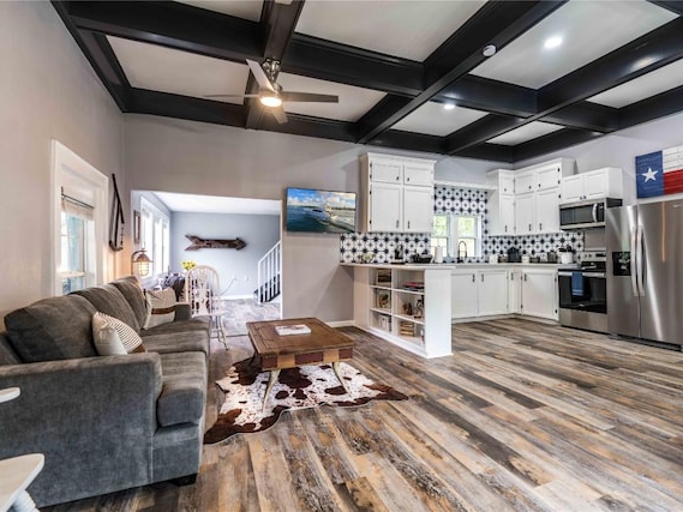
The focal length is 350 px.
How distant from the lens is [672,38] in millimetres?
3038

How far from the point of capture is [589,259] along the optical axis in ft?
17.6

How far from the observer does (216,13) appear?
298 cm

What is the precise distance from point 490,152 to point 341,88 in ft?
11.8

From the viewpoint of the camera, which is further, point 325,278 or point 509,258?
point 509,258

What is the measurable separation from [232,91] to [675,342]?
20.2 feet

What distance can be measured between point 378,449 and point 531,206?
553 centimetres

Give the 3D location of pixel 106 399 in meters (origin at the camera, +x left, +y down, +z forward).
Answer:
(1.07, 0.66, 1.61)

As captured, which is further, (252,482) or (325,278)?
(325,278)

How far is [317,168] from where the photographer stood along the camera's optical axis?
5410 mm

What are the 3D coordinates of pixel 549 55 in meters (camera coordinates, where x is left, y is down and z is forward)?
(-2.16, -2.09, 3.54)

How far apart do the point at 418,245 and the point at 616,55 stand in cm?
358

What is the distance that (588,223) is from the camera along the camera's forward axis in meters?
5.06

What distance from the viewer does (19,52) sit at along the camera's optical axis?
2.12 metres

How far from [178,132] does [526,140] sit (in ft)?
19.0

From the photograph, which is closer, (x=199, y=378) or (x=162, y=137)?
(x=199, y=378)

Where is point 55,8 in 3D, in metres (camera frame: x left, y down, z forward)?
(2.07, -1.80, 2.57)

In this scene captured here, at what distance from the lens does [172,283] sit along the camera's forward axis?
211 inches

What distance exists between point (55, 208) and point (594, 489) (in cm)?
373

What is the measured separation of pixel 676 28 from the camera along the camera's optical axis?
2997 mm

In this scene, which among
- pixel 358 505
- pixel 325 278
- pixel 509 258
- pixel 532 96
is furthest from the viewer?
pixel 509 258

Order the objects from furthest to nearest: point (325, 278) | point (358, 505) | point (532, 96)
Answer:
point (325, 278)
point (532, 96)
point (358, 505)

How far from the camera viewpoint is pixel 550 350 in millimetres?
4073
